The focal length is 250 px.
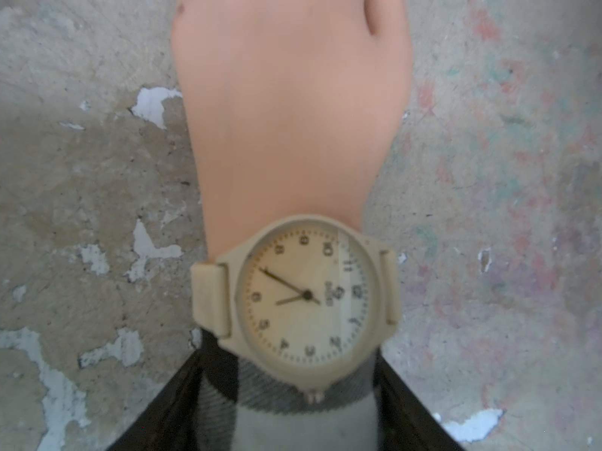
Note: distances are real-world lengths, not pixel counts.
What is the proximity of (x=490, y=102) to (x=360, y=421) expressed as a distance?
0.14 meters

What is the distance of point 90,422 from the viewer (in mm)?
92

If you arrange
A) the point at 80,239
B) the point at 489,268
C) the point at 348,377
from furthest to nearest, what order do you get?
the point at 489,268 → the point at 80,239 → the point at 348,377

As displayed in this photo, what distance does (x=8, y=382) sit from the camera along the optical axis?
3.53 inches

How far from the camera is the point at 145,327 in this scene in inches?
3.83

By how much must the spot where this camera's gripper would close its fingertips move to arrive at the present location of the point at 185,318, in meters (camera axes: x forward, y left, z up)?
(0.004, 0.041, 0.014)

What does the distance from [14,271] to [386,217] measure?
0.499ft

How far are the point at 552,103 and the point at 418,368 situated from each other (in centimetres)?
13.5

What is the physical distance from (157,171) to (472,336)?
15.1cm

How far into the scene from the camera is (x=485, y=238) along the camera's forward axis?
11.9 cm

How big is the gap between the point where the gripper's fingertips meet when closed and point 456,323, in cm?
7.6

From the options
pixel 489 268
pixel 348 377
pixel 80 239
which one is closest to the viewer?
pixel 348 377

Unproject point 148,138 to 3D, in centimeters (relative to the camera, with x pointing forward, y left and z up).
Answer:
(10.2, 6.4, 3.4)

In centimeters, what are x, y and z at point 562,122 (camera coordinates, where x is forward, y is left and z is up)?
(12.9, -12.7, 4.7)

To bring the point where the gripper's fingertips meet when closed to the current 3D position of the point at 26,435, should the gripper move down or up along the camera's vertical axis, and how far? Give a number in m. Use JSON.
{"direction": "down", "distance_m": 0.024}

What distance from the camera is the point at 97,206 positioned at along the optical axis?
0.10 meters

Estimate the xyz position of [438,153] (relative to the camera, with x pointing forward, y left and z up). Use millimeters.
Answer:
(119, -63, 31)

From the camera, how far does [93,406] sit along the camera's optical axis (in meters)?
0.09

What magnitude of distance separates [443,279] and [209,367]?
0.330 feet

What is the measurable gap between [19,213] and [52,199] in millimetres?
13

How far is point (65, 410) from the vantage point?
9.2cm

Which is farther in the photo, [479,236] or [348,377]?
[479,236]

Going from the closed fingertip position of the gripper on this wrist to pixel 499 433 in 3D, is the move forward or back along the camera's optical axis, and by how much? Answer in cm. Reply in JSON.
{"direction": "forward", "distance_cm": 1.8}

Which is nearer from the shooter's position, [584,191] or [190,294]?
[190,294]

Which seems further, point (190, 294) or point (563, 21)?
point (563, 21)

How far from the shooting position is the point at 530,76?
5.07 inches

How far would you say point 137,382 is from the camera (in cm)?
9.6
